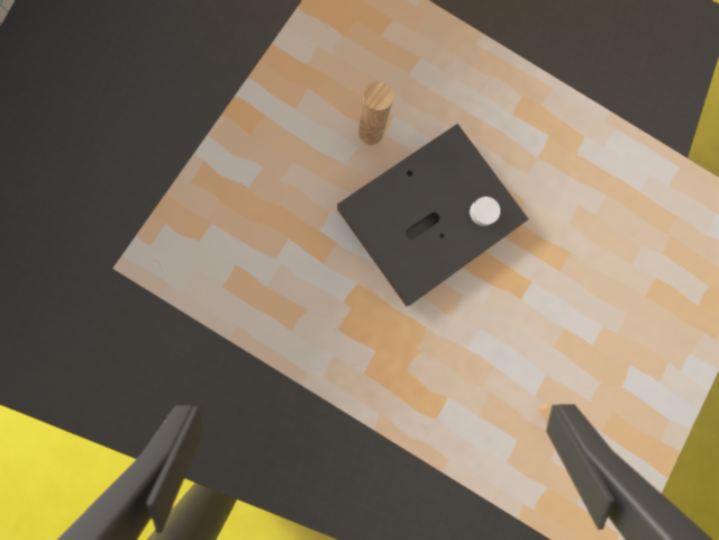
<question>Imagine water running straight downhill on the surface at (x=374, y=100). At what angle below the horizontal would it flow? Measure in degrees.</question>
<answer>1</answer>
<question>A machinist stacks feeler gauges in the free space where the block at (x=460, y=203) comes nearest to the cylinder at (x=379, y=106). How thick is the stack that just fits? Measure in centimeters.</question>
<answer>3.6</answer>
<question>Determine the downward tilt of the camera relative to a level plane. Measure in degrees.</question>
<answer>82</answer>
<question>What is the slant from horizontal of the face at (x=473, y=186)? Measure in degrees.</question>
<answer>0</answer>
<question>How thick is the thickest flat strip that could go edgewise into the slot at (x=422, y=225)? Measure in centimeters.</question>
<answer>1.2</answer>
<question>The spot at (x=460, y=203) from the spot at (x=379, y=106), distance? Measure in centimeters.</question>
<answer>13.0</answer>
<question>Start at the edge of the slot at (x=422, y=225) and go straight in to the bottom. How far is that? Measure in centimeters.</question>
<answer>2.0</answer>
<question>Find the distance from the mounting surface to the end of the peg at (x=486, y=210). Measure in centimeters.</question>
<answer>1.0</answer>
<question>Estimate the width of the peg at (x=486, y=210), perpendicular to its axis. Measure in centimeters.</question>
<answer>2.8</answer>
